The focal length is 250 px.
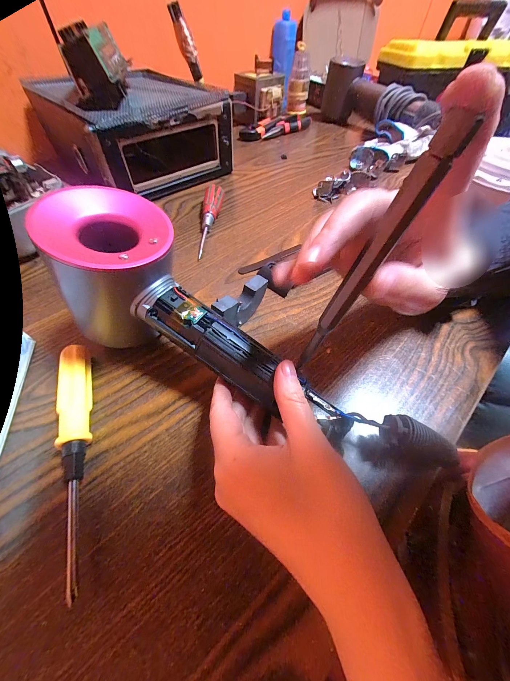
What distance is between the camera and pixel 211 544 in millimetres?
149

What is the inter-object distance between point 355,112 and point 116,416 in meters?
0.786

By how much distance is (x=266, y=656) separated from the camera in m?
0.124

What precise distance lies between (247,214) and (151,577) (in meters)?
0.388

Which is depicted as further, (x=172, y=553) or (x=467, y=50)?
(x=467, y=50)

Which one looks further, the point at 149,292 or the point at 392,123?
the point at 392,123

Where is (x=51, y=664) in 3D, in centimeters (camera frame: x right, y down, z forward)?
(-9.7, 15.4, 12.0)

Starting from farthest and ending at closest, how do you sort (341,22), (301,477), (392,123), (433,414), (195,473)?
(341,22)
(392,123)
(433,414)
(195,473)
(301,477)

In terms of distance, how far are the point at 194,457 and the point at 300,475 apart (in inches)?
3.43

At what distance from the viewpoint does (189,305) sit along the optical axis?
172 millimetres

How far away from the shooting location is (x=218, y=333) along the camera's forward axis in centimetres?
16.4

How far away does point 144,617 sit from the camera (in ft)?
0.425

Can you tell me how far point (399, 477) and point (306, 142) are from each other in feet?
2.070

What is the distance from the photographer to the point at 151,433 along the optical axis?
0.601ft

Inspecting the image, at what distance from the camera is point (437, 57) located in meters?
0.498

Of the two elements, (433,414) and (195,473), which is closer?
(195,473)

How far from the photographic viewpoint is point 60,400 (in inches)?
6.85

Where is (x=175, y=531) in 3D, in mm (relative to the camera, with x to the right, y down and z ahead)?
(-48, 114, 151)

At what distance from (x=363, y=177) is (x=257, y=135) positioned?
0.896 feet

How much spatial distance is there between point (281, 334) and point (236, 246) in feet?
0.482

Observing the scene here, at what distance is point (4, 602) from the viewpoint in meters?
0.131

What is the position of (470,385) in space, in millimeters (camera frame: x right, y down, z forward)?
(182, 38, 213)

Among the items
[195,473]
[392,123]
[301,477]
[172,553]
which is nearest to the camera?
[301,477]
